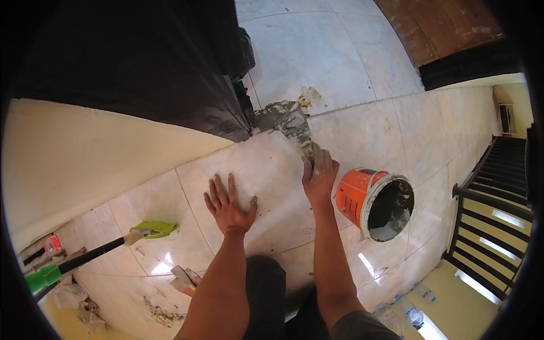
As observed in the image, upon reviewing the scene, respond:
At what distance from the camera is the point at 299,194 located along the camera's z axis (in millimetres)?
524

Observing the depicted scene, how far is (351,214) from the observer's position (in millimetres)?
431

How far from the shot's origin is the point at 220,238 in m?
0.522

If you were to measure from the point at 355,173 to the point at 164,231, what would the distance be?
599 mm

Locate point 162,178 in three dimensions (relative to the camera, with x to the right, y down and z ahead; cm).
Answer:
(-34.5, 3.1, 48.0)

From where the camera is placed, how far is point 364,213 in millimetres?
357

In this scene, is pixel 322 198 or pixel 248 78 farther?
pixel 248 78

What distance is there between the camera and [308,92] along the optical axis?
47.4cm

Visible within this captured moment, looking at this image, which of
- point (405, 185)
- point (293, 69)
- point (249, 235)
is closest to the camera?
point (405, 185)

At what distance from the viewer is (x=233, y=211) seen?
1.572 feet

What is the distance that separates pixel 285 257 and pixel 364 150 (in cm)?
45.3

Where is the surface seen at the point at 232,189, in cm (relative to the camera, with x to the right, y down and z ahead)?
(-10.9, 5.9, 48.8)

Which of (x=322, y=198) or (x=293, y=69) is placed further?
(x=293, y=69)

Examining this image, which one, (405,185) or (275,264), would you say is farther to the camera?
(275,264)

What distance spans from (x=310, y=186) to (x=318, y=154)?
82mm

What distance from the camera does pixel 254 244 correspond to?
1.752 ft

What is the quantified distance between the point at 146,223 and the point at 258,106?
53.8cm

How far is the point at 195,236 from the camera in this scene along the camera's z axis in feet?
1.682

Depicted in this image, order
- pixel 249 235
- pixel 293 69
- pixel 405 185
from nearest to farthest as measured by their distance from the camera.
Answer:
1. pixel 405 185
2. pixel 293 69
3. pixel 249 235

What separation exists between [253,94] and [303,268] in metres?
0.616

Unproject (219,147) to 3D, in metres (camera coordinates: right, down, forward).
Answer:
(-0.148, -0.059, 0.489)

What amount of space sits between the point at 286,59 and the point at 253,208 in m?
0.455

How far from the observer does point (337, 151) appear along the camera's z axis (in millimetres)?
519
